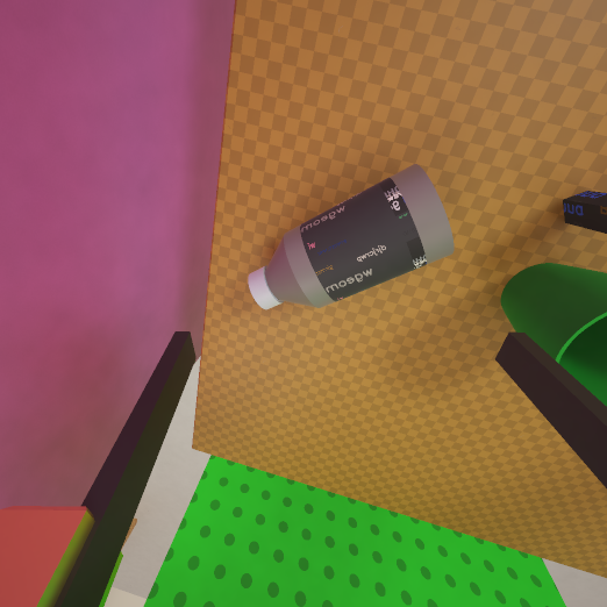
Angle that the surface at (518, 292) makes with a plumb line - 10°
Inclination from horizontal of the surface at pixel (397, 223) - 17°
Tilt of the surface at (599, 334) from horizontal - 81°
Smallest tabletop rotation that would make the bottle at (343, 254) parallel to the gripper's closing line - 29°
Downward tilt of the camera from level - 64°
